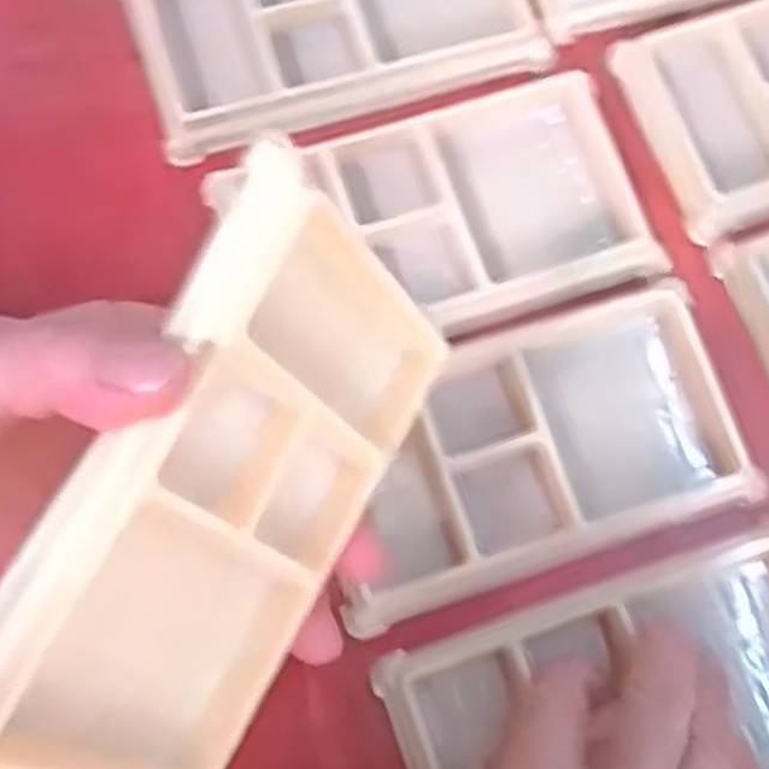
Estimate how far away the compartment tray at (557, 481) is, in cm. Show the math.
Opposite edges: (345, 623), (762, 476)
True size: about 14.0 cm
Apparent size = sqrt((762 - 345)^2 + (623 - 476)^2) = 442 px
Focal length: about 960 px
Distance = focal length * true size / apparent size = 960 * 14.0 / 442 = 30.4 cm
